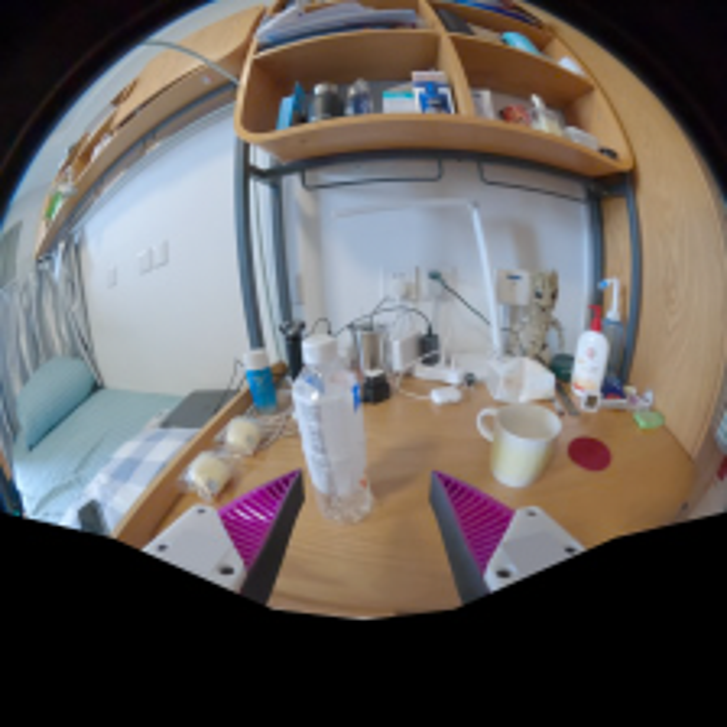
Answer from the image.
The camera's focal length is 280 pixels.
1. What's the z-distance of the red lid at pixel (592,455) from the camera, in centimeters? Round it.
About 34 cm.
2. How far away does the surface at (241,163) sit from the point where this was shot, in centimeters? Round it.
About 54 cm.
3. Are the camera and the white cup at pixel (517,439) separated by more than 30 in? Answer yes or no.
No.
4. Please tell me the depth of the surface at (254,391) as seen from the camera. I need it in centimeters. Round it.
About 60 cm.
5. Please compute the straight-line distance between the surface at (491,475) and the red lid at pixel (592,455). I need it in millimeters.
About 203 mm.
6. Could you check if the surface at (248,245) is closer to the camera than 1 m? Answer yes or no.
Yes.
